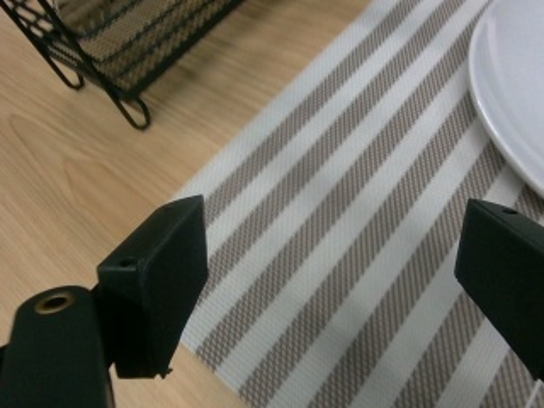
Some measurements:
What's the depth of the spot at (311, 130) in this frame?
0.189 metres

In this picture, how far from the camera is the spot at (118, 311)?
0.069 metres

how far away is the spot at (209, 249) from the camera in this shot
0.165 metres

